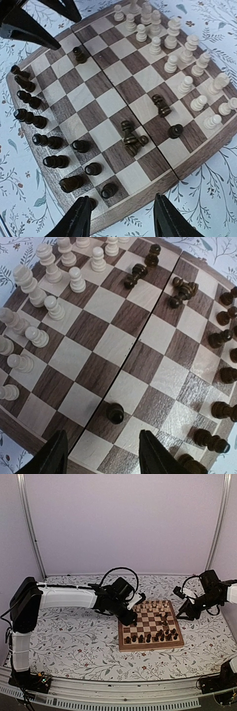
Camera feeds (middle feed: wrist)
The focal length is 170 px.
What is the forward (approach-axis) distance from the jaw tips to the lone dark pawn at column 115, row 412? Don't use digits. Three centimetres.
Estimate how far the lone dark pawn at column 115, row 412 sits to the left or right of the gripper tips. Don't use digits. Right by one centimetre.
